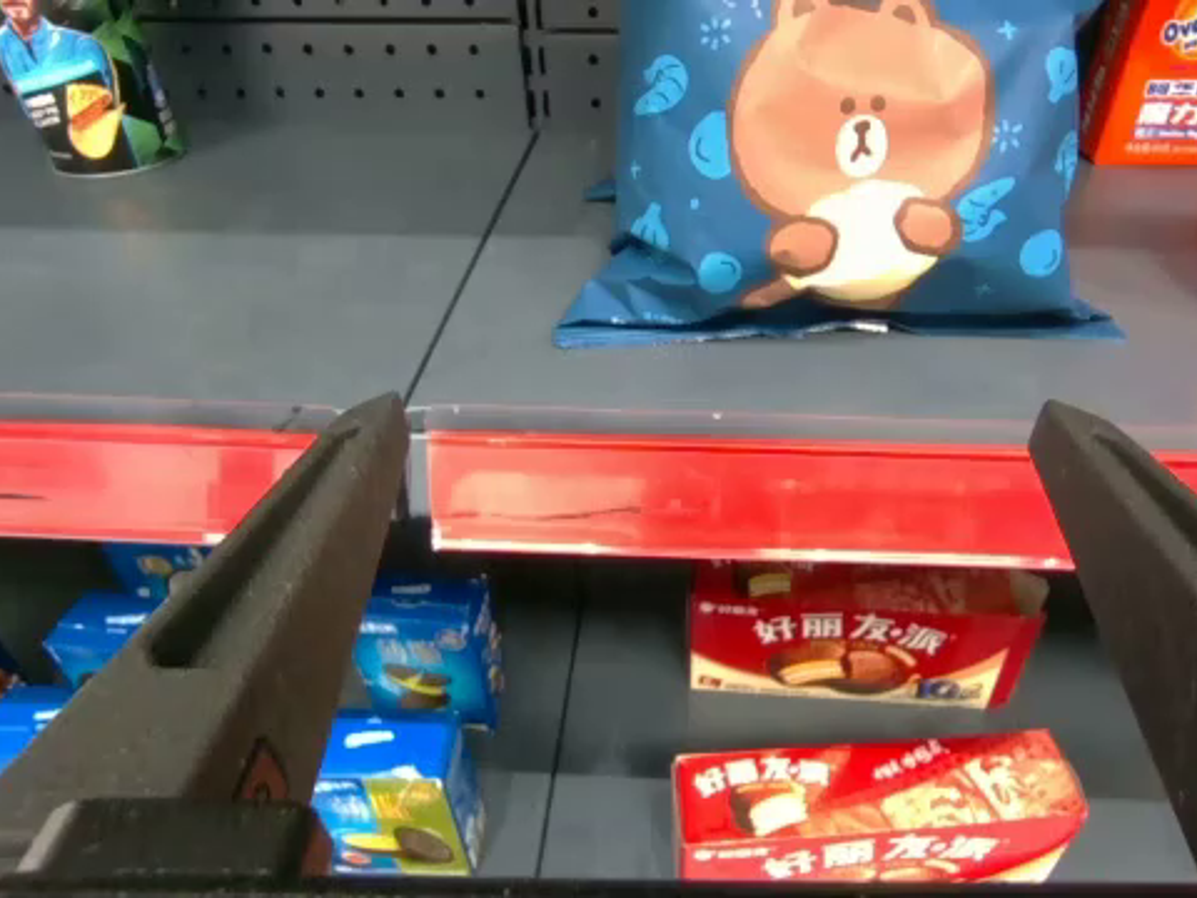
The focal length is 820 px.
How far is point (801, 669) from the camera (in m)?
0.646
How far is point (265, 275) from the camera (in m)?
0.348
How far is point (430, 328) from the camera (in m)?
0.315
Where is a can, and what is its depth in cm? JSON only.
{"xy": [68, 46], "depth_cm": 39.4}
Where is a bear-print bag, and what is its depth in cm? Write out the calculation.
Location: (846, 145)
Endpoints: (616, 173), (1075, 164)
Size in pixels = sqrt((1075 - 616)^2 + (173 - 164)^2) = 459 px
True size ≈ 16.1 cm
Depth = focal length * true size / size in pixels = 820 * 16.1 / 459 = 28.8 cm
